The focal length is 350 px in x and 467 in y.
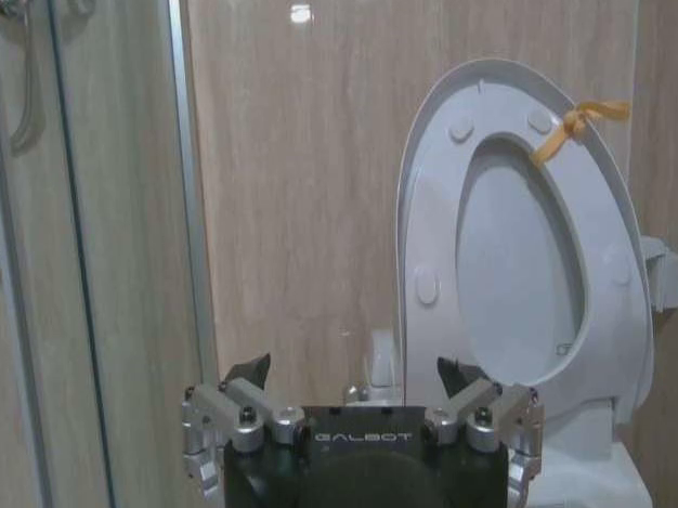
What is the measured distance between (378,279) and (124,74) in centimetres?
70.4

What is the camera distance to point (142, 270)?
82.8cm

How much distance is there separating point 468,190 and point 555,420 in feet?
1.03

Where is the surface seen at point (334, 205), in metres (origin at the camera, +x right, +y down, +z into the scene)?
(-0.013, -0.088, 0.857)

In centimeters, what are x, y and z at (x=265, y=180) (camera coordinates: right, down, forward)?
(-17.7, -13.2, 84.5)

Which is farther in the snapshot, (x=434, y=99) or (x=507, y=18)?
(x=507, y=18)

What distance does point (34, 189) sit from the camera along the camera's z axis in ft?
2.70

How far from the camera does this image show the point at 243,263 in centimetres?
86.5

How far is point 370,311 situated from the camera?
2.914ft

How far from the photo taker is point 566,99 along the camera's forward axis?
567 mm

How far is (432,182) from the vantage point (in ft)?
1.83

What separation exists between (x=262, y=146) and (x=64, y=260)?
1.695 feet

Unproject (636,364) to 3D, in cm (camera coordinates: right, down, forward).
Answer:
(45.7, 12.8, 52.9)

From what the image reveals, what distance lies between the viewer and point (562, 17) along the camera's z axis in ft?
2.69

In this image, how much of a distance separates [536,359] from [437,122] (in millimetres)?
352

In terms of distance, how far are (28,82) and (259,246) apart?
0.59 metres

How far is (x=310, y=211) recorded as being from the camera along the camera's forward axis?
0.86m

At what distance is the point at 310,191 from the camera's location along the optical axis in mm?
851

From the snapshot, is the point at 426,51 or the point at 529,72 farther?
the point at 426,51

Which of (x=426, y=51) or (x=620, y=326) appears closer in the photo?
(x=620, y=326)

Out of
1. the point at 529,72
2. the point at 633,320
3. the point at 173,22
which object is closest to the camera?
the point at 633,320

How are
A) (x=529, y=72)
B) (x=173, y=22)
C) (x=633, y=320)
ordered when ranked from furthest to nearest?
(x=173, y=22), (x=529, y=72), (x=633, y=320)

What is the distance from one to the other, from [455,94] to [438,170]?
110 mm
